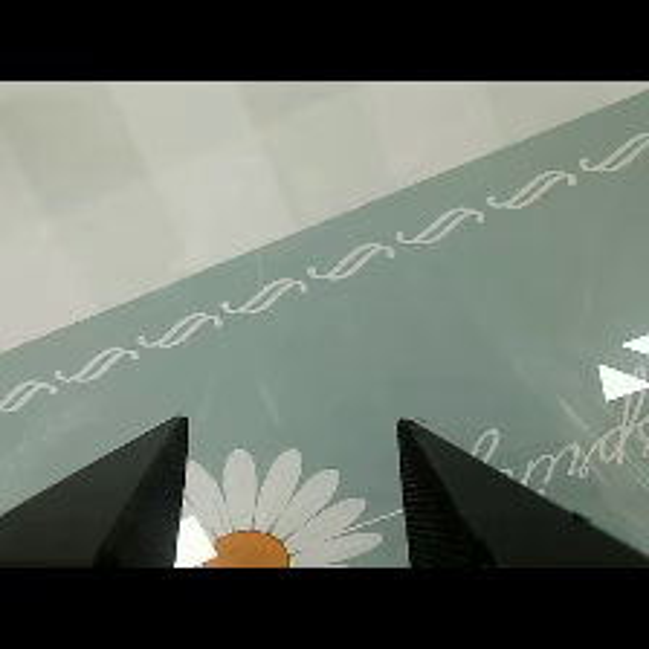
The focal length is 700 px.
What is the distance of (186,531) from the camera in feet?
0.989

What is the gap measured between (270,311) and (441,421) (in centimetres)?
8.6

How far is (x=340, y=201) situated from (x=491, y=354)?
88mm

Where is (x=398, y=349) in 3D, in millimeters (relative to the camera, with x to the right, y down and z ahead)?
(38, 5, 276)

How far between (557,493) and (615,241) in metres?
0.114

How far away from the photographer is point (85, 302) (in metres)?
0.259

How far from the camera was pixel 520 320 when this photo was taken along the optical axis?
27.5cm

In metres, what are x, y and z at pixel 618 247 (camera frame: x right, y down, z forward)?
(0.121, -0.034, 0.267)

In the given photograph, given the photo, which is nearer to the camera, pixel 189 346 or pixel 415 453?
pixel 415 453

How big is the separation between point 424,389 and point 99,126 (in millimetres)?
158

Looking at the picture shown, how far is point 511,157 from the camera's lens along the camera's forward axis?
0.251m

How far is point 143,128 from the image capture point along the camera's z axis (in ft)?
0.779

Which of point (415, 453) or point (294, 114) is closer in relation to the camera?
point (415, 453)

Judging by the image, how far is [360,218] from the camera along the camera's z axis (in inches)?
10.06

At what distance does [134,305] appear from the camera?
26.1 cm

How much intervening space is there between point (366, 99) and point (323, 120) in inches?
0.64

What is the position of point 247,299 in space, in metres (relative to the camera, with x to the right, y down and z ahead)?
(-0.021, -0.014, 0.264)

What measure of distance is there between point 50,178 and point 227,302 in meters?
0.076

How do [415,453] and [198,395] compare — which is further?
[198,395]

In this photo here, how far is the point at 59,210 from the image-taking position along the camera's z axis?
246 millimetres

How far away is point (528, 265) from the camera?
0.876 feet
